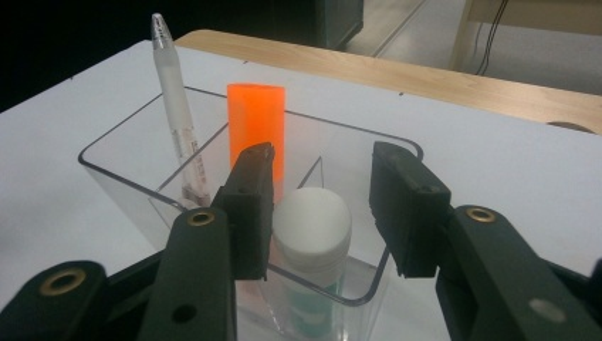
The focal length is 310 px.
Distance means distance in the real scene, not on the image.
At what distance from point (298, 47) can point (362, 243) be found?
346 millimetres

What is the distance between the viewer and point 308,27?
1434mm

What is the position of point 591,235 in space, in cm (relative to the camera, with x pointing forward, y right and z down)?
(19.2, 18.2, 4.1)

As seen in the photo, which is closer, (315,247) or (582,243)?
(315,247)

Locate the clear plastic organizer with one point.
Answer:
(119, 178)

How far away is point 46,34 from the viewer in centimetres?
57.4

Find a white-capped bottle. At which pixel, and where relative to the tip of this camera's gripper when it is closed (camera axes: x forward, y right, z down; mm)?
(313, 228), offset (-25, -5, 10)

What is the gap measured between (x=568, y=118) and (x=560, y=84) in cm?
157.1

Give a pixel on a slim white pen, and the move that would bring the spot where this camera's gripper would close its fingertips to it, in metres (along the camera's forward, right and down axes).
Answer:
(173,93), offset (0.039, -0.071, -0.044)

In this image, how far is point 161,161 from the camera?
0.161m

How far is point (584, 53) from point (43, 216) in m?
2.317

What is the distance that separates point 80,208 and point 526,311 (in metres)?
0.286

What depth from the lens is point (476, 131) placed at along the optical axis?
26.7 centimetres

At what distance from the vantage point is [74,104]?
0.359 metres

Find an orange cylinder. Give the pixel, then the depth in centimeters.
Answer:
[254,128], 12.8 centimeters

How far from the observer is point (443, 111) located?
0.950ft

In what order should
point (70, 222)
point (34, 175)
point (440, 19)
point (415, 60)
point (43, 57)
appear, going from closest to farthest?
point (70, 222)
point (34, 175)
point (43, 57)
point (415, 60)
point (440, 19)

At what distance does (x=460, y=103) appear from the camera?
1.078 feet

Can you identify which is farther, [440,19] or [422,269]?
[440,19]

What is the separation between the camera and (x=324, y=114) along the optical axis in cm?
30.2

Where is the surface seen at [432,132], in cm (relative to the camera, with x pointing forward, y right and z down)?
(27.0, 11.6, -3.3)
